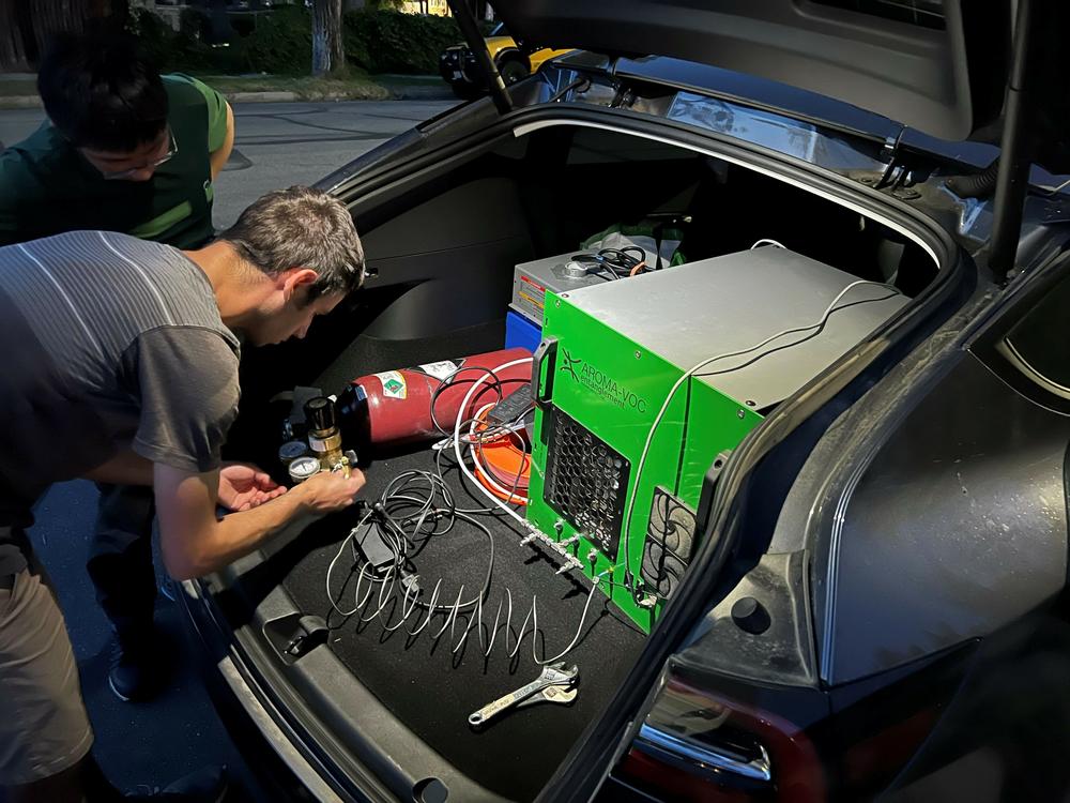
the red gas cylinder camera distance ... 7.8 feet
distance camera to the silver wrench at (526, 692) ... 6.2 feet
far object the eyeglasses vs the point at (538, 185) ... the point at (538, 185)
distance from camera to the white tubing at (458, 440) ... 7.5 feet
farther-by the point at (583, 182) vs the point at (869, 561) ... 4.1 feet
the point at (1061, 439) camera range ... 5.2 feet
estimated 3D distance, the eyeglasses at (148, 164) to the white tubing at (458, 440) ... 2.5 feet
